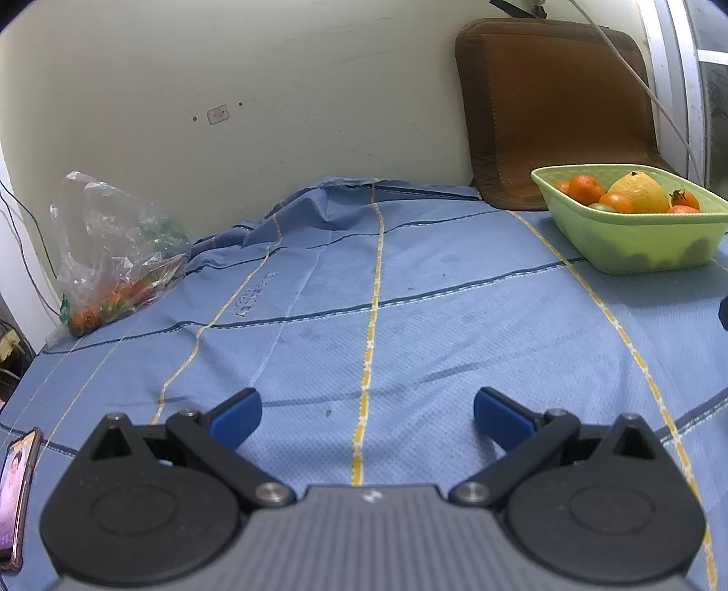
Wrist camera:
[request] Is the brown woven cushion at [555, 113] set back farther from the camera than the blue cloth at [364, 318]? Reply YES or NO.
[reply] YES
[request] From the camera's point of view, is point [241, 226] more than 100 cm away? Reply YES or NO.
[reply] NO
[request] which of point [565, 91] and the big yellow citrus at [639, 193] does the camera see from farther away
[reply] Point [565, 91]
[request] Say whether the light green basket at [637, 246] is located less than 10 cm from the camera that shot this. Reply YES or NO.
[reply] NO
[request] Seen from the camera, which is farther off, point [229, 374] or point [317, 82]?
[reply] Point [317, 82]
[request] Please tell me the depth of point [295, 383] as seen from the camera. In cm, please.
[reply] About 20.4 cm
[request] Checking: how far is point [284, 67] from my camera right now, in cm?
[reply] About 37.8 cm
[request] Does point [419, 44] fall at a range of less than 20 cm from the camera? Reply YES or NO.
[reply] NO
